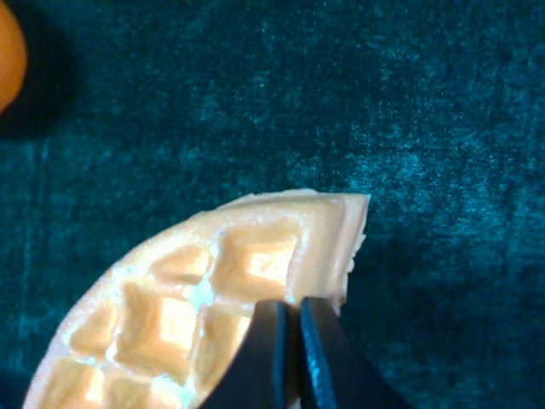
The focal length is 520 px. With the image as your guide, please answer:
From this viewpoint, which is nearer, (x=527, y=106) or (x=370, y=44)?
(x=370, y=44)

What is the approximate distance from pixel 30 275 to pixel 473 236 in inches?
10.08

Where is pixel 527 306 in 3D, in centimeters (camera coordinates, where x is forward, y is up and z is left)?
(33.3, -6.4, -16.1)

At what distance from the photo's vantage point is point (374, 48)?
0.295m

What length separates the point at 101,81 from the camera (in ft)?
0.895

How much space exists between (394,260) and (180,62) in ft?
0.551

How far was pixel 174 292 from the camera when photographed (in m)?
0.121

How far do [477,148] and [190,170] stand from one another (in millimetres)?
170

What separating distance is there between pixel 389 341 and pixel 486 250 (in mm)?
82

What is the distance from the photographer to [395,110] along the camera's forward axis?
0.988 ft

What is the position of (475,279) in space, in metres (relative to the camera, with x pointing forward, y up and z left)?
(0.324, -0.046, -0.125)

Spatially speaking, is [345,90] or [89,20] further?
[345,90]

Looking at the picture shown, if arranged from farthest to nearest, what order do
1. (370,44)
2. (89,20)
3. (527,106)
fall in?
(527,106)
(370,44)
(89,20)

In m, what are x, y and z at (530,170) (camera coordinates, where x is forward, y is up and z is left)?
(0.320, 0.021, -0.156)

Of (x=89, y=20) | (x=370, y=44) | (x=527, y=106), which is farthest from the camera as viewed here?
(x=527, y=106)

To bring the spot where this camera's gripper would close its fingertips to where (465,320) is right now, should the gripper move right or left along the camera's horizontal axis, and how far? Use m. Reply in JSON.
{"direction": "right", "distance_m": 0.036}

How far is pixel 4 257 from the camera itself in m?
0.276

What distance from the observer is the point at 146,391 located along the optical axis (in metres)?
0.120

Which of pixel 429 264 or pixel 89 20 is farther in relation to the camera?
pixel 429 264

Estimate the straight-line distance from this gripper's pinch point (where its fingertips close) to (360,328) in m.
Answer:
0.206

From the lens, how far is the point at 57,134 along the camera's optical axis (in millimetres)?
272

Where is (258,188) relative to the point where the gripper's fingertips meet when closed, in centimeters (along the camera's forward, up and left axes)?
(17.3, 3.9, 1.1)

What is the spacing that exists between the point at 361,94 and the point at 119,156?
13.9 cm

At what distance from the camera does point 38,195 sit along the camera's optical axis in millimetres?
275

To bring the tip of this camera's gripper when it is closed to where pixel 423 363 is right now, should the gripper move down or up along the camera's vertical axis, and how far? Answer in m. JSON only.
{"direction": "down", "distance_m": 0.069}

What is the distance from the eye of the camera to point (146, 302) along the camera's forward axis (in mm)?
122

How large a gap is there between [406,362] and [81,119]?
237mm
